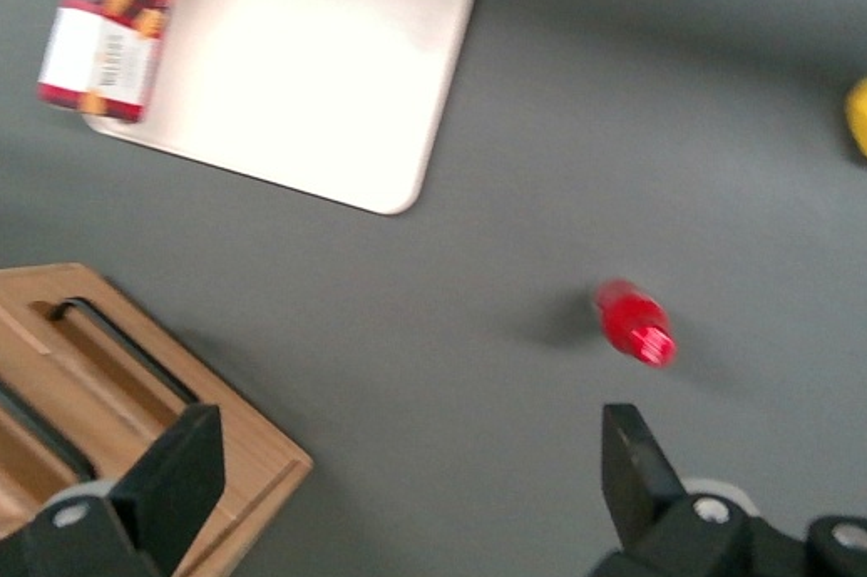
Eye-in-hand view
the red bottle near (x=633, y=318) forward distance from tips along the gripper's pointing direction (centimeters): 34.8
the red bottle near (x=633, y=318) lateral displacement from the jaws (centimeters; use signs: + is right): 15.6
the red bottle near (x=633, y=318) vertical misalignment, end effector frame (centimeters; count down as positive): 9.0
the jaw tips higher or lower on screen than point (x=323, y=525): higher
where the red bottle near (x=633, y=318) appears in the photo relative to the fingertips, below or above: above
